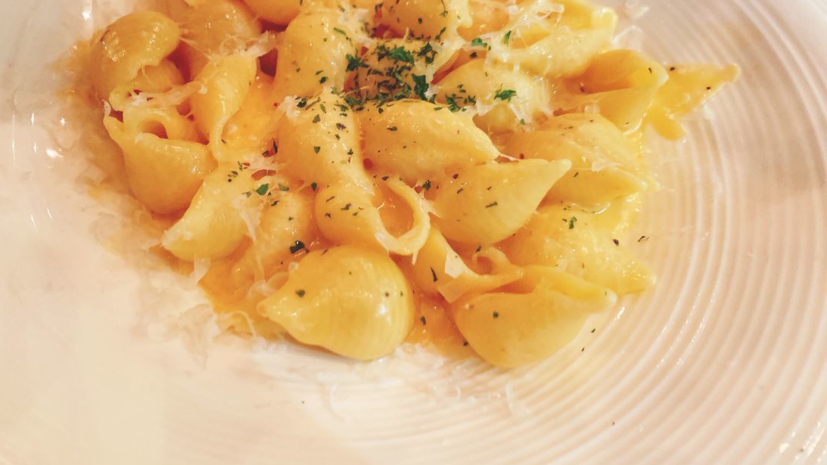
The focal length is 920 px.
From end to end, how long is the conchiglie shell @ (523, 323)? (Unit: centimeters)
3.3
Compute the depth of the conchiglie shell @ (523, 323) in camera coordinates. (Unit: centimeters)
19.5
